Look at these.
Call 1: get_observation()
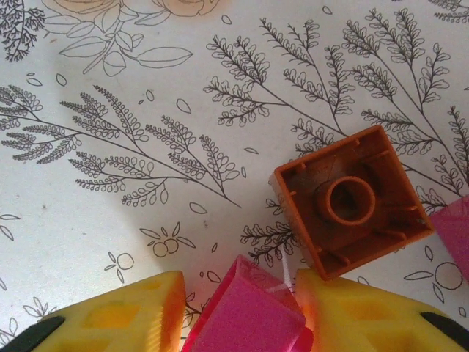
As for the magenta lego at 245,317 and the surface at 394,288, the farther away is the surface at 394,288.
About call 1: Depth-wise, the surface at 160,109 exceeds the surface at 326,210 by three centimetres.
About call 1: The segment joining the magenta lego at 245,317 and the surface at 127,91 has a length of nine centimetres.
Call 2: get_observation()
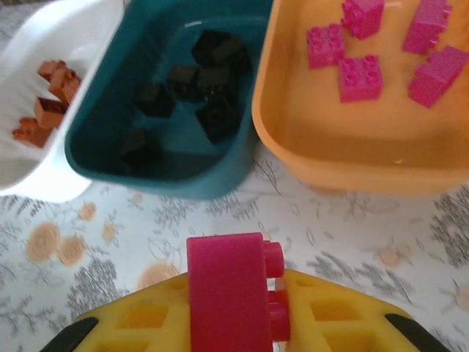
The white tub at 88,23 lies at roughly thirty-six centimetres from the camera.
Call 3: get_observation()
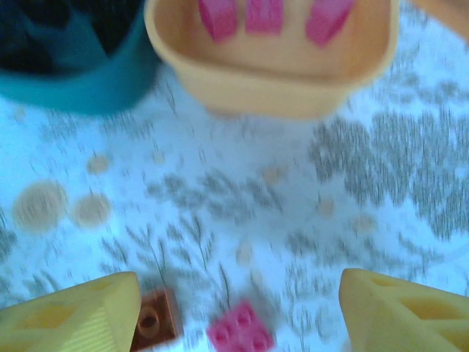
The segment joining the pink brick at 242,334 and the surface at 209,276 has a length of four centimetres.
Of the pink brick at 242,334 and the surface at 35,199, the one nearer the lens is the pink brick at 242,334.
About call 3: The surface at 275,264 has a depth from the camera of twenty centimetres.
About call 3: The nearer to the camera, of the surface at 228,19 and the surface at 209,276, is the surface at 209,276.
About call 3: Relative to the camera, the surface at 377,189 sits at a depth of twenty-two centimetres.
